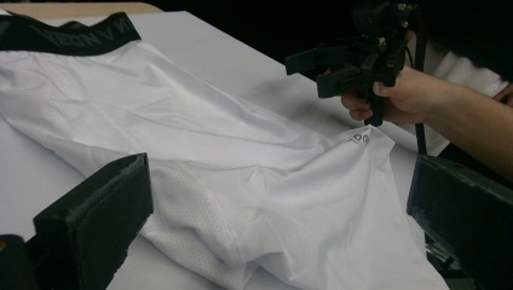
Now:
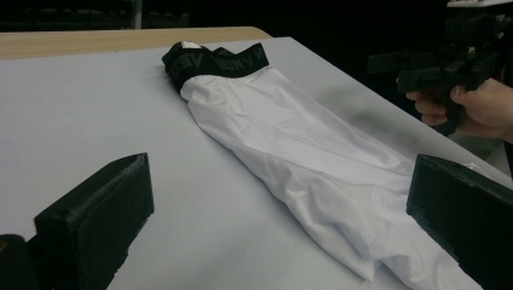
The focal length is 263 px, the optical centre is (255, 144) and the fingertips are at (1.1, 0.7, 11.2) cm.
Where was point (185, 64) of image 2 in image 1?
out of view
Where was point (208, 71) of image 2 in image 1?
[23, 47]
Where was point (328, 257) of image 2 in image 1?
[186, 273]
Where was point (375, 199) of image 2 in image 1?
[256, 184]
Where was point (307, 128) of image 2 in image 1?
[182, 109]
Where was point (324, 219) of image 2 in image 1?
[172, 223]
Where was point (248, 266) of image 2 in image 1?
out of view
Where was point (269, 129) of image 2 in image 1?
[117, 115]
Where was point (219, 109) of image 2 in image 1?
[32, 96]
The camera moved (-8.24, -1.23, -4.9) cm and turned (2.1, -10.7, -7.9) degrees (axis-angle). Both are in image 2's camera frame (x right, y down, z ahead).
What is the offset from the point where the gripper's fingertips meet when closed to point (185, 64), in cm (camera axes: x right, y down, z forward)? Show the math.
Same point in image 1: out of view, so can't triangulate
Depth ≈ 27.8 cm
Right of the camera = (x - centre x) · depth / focal length = (185 - 255) · 27.8 / 263 = -7.4 cm
Down from the camera = (y - centre y) · depth / focal length = (64 - 144) · 27.8 / 263 = -8.5 cm
Offset = (right, down, depth) - fingertips = (-7.4, -8.5, 27.8) - (1.1, 0.7, 11.2) = (-8.5, -9.2, 16.6) cm
Would closing now pinch that exact spot? no
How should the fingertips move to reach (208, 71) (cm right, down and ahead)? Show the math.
Same point in image 1: (23, 47)
Lens distortion: small
Without the rotation = (23, 47) rotated by (-2.1, 10.7, 7.9) degrees = (113, 45)
Disparity in x = 113 - 208 = -95 px
Pixels from centre = 113 - 255 = -142 px
Depth = (focal length · move right - pixels from centre · move ahead) / disparity = (263 · (-8.24) - (-142) · (-4.9)) / (-95) = (-2167.12 - 695.8) / (-95) = -2862.92 / (-95) = 30.1 cm
Right of the camera = (x - centre x) · depth / focal length = (208 - 255) · 30.1 / 263 = -5.4 cm
Down from the camera = (y - centre y) · depth / focal length = (71 - 144) · 30.1 / 263 = -8.4 cm
Offset = (right, down, depth) - fingertips = (-5.4, -8.4, 30.1) - (1.1, 0.7, 11.2) = (-6.5, -9.1, 18.9) cm
Would closing now pinch that exact spot? no
